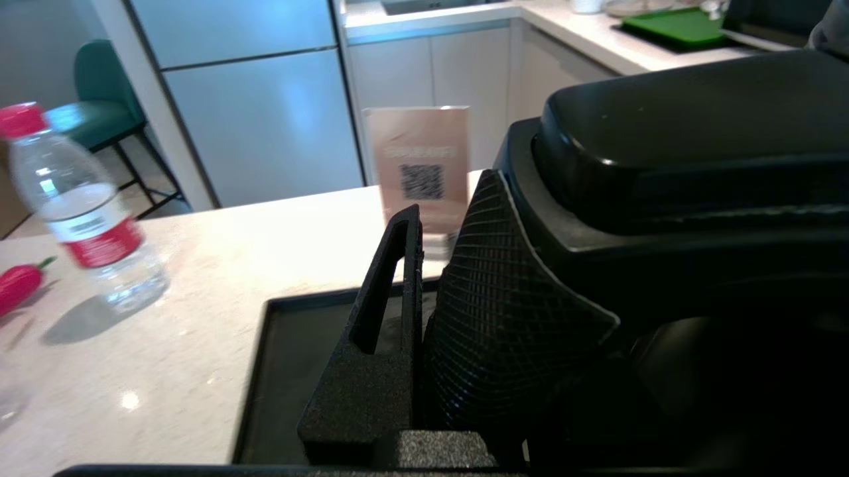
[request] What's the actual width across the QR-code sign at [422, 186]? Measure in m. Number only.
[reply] 0.044
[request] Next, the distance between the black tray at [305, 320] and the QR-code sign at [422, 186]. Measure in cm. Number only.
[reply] 18.4
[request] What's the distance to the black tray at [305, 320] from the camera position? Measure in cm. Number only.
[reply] 42.1
